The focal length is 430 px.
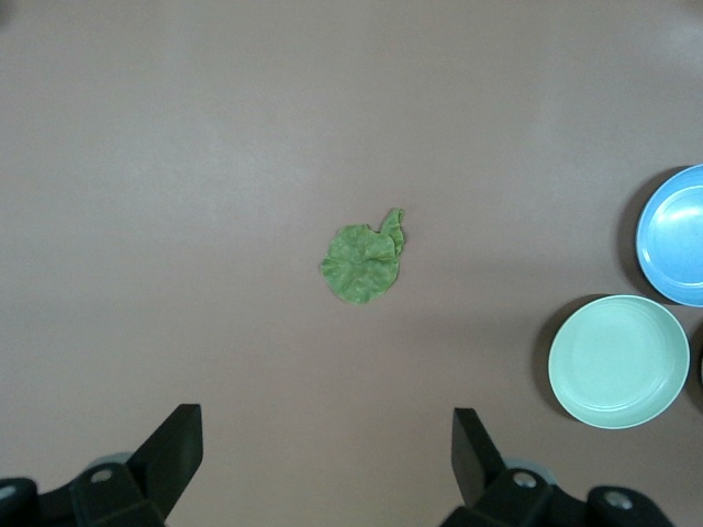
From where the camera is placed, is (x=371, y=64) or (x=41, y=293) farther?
(x=41, y=293)

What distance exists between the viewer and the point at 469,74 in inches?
22.83

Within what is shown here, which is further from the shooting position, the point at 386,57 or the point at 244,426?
the point at 244,426

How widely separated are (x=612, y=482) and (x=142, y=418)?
728 mm

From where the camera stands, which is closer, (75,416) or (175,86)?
(175,86)

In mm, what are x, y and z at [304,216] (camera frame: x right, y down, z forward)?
(-71, -73, 607)

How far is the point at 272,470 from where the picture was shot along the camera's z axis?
655 mm

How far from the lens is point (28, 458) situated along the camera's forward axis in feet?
2.17

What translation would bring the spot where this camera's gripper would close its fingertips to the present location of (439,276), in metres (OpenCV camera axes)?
(0.133, -0.051, 0.450)

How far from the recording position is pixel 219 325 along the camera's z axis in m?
0.63

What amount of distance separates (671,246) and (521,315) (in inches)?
8.96

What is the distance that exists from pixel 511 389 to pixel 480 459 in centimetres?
56.7

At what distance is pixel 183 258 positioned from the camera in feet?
2.03

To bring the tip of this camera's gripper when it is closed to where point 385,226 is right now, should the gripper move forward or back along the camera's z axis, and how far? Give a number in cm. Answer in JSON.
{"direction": "forward", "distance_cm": 43.2}

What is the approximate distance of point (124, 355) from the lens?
0.64 meters

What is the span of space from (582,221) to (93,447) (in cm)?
80.9

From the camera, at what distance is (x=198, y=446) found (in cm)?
14.7

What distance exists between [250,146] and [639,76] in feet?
1.78

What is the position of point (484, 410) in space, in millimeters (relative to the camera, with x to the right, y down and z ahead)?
(195, 213, 637)

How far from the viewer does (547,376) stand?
0.63 metres

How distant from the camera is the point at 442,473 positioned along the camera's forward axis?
2.134ft

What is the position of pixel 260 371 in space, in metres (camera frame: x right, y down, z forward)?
(-0.141, 0.155, 0.636)

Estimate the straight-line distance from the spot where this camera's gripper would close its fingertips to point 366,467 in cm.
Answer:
54.5

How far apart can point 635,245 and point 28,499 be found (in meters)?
0.70

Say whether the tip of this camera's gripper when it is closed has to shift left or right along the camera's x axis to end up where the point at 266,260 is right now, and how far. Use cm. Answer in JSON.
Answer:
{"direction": "left", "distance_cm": 11.8}
